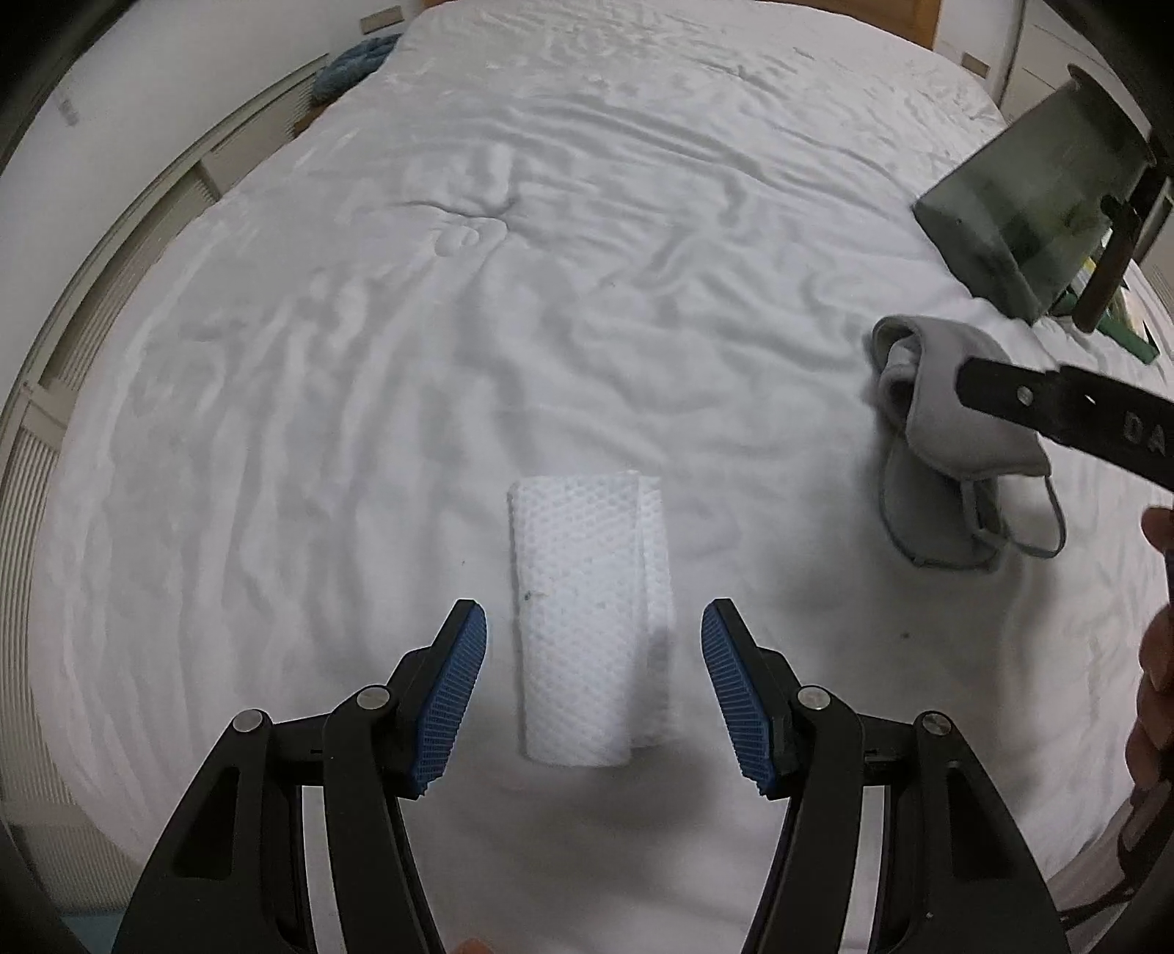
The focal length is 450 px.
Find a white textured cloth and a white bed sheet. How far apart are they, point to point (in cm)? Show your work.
White textured cloth: at (596, 617), depth ~ 14.5 cm
White bed sheet: at (585, 236), depth ~ 22.3 cm
Difference in the image plane ~ 18.4 cm
Depth difference = 22.3 - 14.5 = 7.8 cm
Straight-line distance = sqrt(difference in the image plane**2 + depth difference**2) = sqrt(18.4**2 + 7.8**2) = 20.0 cm
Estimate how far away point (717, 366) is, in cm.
18.6
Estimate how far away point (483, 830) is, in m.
0.122
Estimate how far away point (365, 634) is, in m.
0.148
